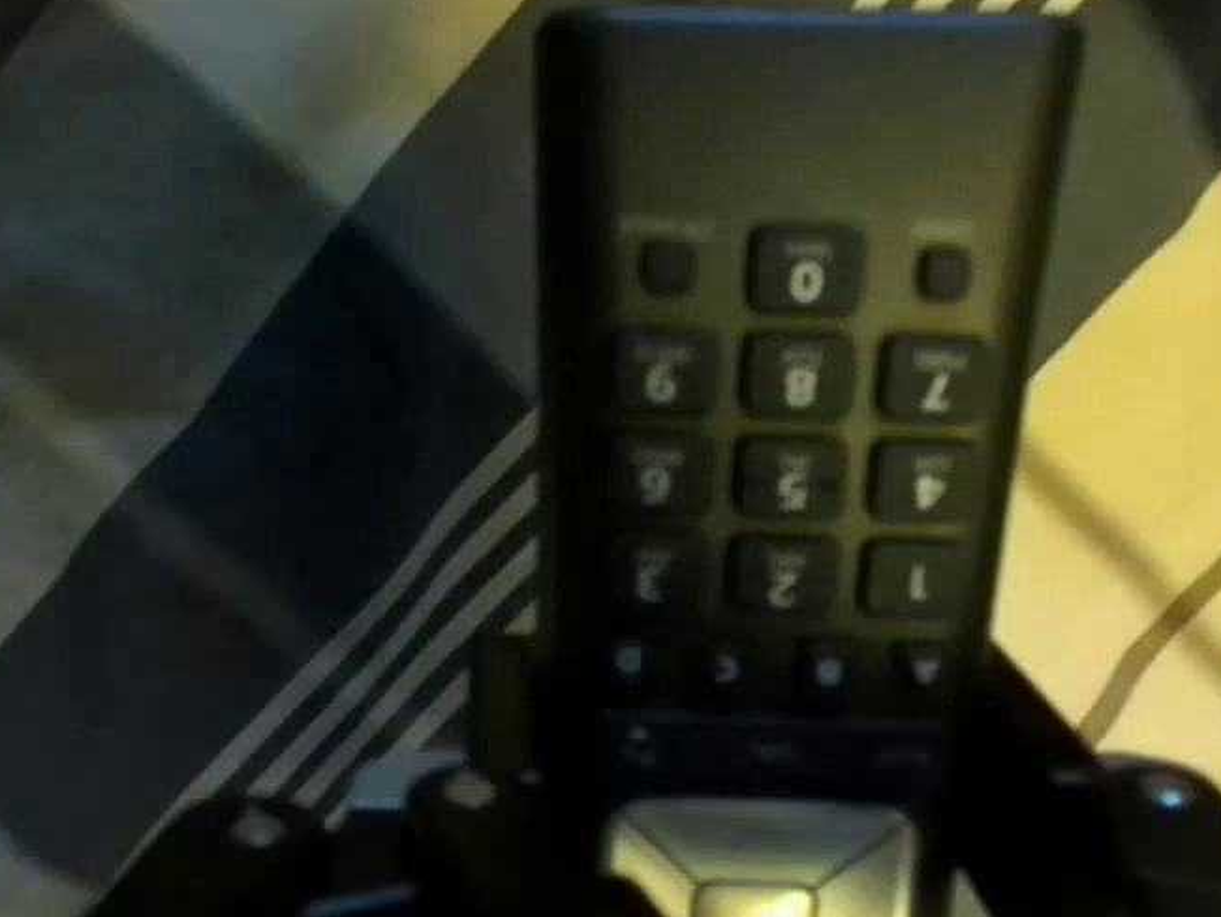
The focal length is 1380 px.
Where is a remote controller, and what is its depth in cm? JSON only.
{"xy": [799, 162], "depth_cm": 12.9}
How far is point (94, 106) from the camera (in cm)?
29.0
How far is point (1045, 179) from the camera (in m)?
0.131
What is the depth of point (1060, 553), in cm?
35.7
